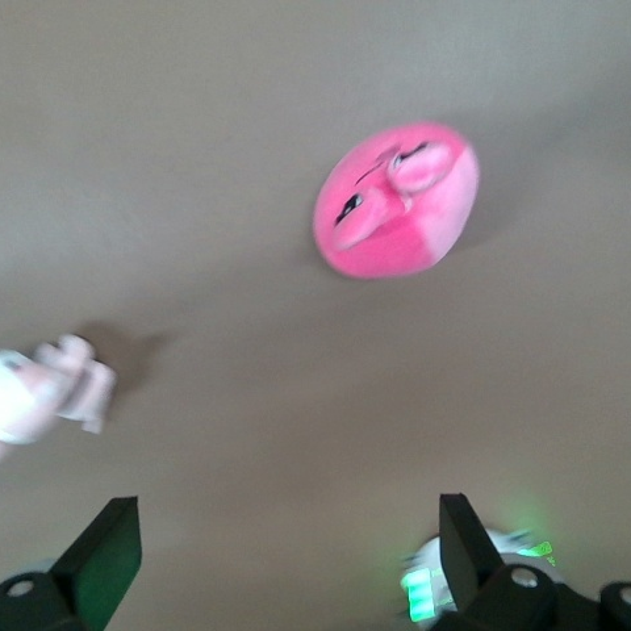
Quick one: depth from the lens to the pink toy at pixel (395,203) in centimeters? The range from the camera to the pink toy at pixel (395,203) is 47.2 centimetres.
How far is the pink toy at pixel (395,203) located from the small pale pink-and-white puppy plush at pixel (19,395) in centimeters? The segment joining the pink toy at pixel (395,203) and the small pale pink-and-white puppy plush at pixel (19,395) has a length of 51.1 centimetres.
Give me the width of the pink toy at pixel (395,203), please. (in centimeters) The pink toy at pixel (395,203) has a width of 16.6 centimetres.
